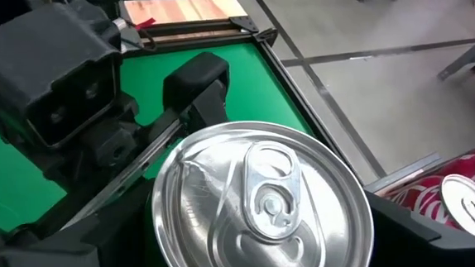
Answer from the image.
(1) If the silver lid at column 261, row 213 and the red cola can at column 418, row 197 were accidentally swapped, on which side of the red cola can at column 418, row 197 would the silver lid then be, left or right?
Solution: right
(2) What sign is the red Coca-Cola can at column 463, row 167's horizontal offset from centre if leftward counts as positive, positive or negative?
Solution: negative
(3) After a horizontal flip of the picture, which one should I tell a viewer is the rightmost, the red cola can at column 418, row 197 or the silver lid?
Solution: the silver lid
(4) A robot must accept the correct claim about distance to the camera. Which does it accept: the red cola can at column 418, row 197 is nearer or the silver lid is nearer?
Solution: the silver lid is nearer
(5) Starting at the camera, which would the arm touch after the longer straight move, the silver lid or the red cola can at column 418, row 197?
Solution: the red cola can
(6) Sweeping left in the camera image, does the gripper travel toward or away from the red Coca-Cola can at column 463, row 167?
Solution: away from
